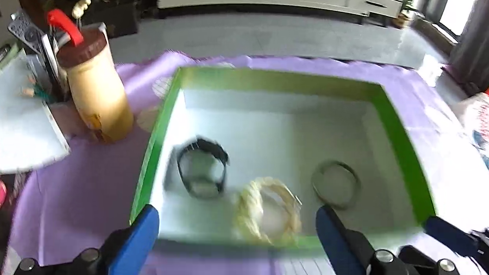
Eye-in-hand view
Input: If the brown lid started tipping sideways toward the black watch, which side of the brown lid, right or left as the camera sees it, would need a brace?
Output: Right.
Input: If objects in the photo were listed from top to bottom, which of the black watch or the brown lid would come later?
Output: The black watch.
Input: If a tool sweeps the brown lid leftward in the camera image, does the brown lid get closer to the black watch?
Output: No.
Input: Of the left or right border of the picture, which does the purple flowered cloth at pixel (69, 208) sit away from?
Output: Right.
